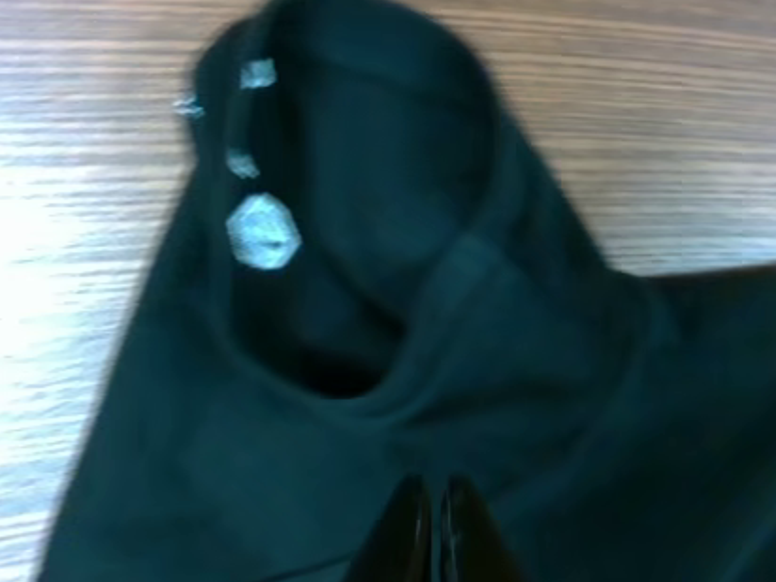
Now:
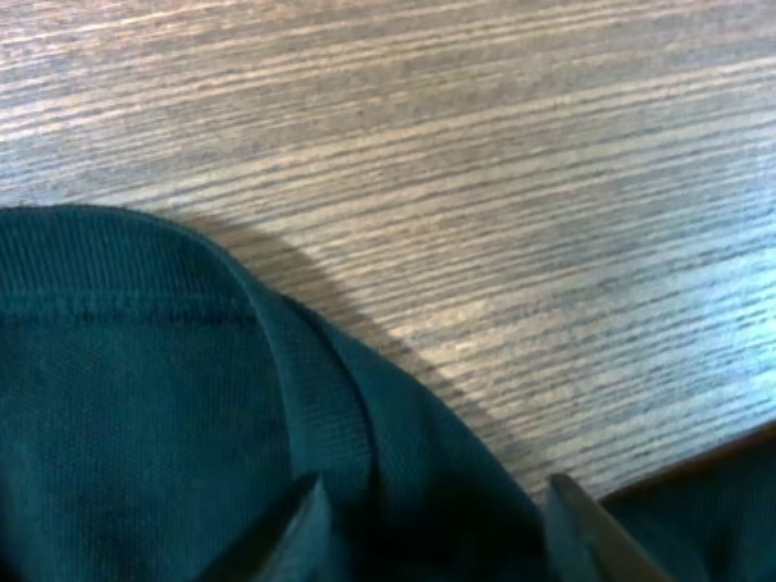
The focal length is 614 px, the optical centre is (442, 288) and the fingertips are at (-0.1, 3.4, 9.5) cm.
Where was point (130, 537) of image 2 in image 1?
[368, 215]
